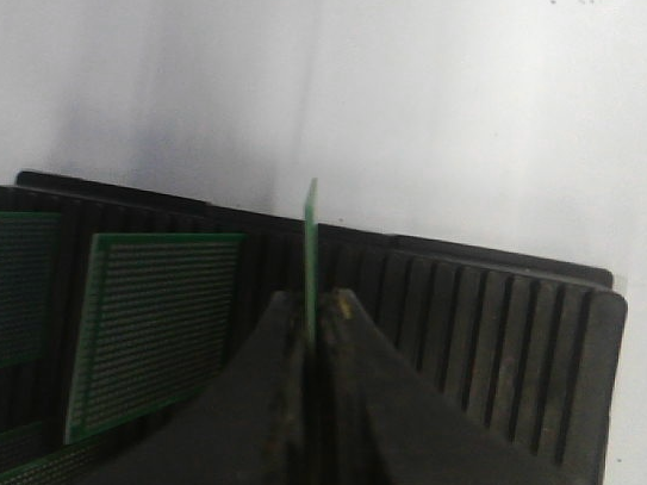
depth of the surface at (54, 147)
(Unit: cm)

about 27.5cm

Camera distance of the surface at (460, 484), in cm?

about 5.6cm

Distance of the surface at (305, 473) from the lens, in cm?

about 8.4cm

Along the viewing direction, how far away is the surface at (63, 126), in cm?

about 27.5cm

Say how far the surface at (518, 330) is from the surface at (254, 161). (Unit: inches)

about 5.3in

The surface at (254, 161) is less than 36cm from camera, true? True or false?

true

